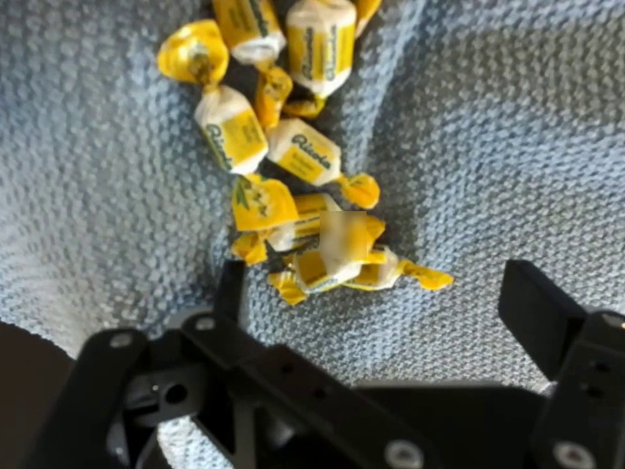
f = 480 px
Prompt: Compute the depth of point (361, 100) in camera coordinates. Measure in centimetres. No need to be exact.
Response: 14cm

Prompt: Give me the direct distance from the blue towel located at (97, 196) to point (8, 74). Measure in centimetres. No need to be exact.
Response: 4cm

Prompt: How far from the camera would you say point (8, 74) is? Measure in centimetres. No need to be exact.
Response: 12cm

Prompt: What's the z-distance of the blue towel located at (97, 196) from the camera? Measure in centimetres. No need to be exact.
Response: 13cm

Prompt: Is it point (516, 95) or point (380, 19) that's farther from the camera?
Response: Point (516, 95)

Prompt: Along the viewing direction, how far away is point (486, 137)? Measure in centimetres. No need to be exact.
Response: 16cm

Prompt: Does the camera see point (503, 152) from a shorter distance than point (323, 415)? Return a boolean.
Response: False

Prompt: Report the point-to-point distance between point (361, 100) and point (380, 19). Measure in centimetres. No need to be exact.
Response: 2cm

